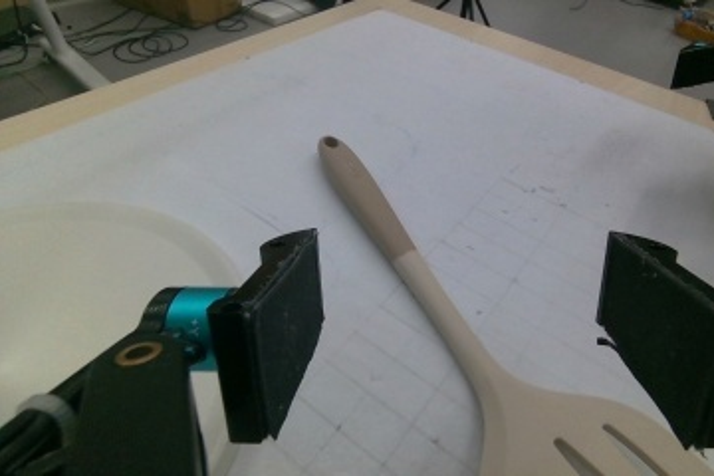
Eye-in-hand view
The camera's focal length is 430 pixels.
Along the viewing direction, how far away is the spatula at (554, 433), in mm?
I'd estimate 185 mm.
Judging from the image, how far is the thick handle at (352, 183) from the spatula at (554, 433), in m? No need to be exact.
Close to 0.17 m.
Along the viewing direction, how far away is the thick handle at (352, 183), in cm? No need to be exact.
Around 26 cm.
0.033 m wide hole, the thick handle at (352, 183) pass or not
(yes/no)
yes
